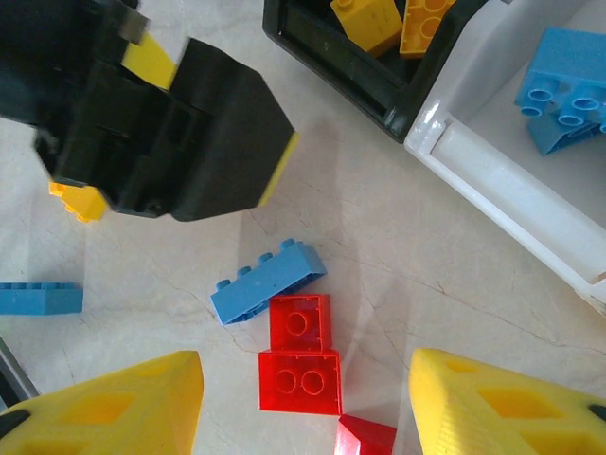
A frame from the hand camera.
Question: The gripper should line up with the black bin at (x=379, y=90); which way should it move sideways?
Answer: right

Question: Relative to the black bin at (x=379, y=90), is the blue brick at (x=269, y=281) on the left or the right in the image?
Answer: left

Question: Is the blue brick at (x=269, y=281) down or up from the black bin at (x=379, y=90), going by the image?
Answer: down

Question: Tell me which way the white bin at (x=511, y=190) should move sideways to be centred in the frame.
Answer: left

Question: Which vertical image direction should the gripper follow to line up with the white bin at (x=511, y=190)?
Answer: up

